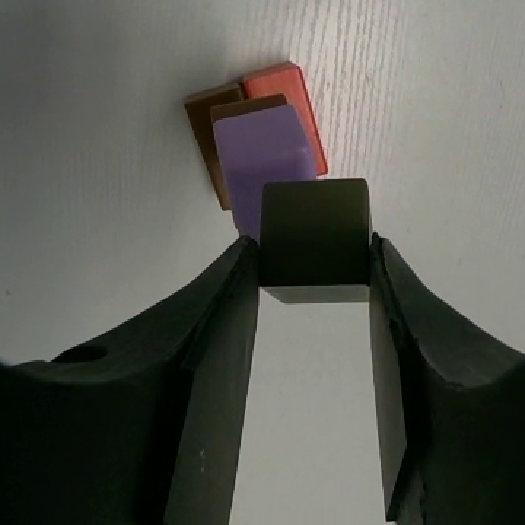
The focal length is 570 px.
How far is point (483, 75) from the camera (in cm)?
34.1
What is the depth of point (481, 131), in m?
0.351
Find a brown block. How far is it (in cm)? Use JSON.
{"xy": [199, 105], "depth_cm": 28.4}
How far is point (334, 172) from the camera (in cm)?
33.9
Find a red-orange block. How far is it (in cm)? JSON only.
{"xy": [283, 79], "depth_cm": 28.8}
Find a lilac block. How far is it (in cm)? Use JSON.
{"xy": [263, 146], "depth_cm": 19.1}
